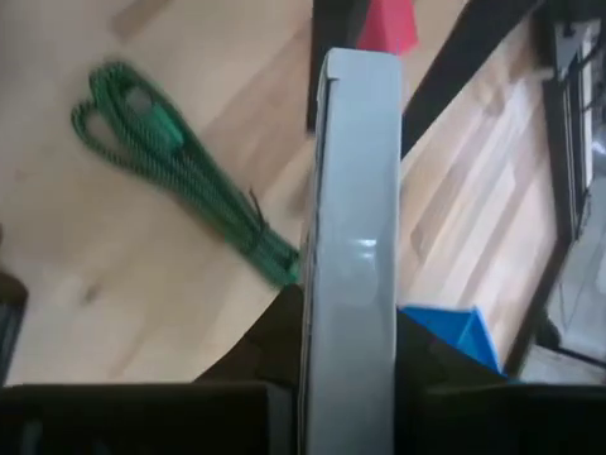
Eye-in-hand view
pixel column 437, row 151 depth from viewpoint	32.8 cm
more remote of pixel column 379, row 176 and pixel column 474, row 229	Pixel column 474, row 229
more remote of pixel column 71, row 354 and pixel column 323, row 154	Pixel column 71, row 354
